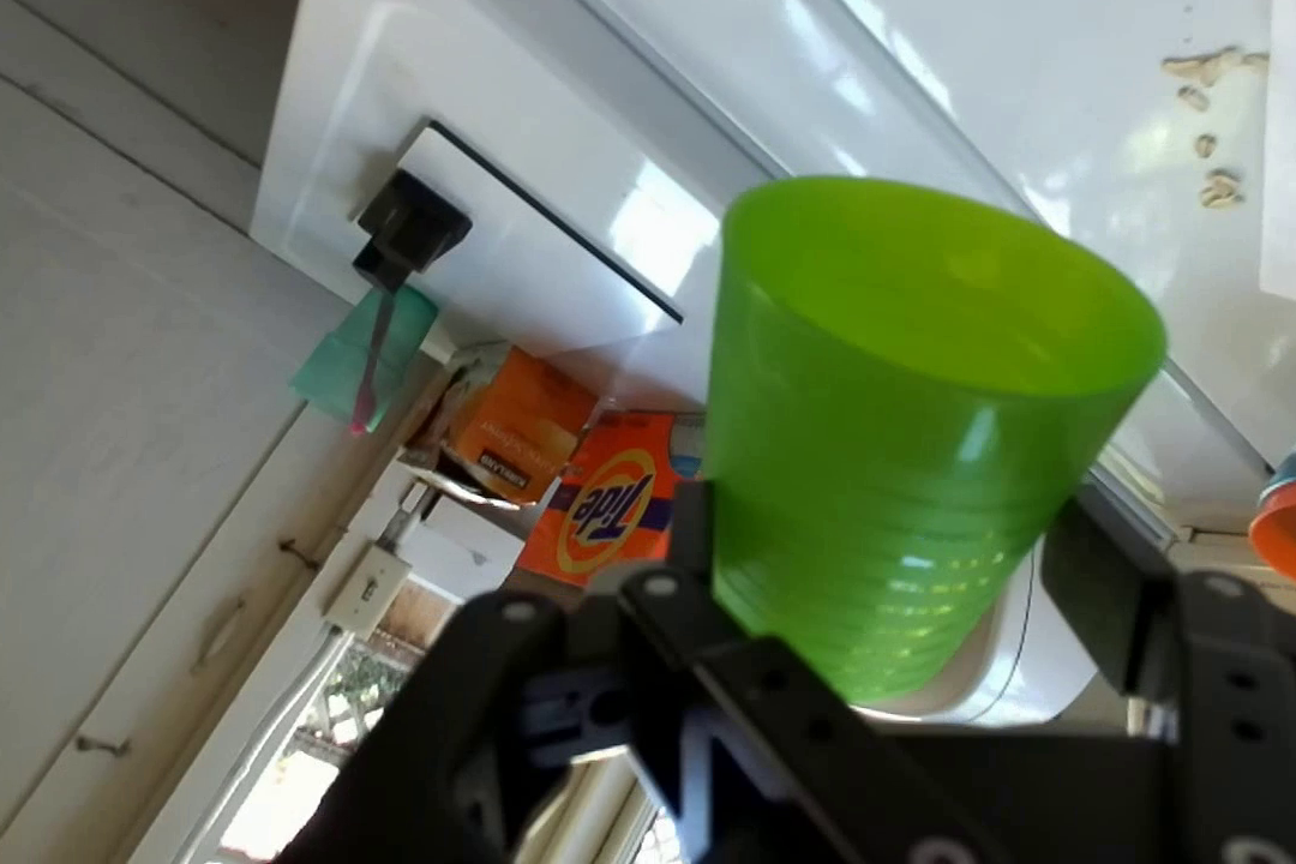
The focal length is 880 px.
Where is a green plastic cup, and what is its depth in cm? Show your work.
Pixel: (912, 520)
Edge pixels: (719, 299), (1043, 528)
Apparent size = √((1043 − 719)² + (528 − 299)²) = 397 px
Actual size ≈ 6.5 cm
Depth = focal length × actual size / apparent size = 880 × 6.5 / 397 = 14.4 cm
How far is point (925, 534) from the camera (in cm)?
13.8
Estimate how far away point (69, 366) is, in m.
1.096
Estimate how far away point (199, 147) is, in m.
1.165
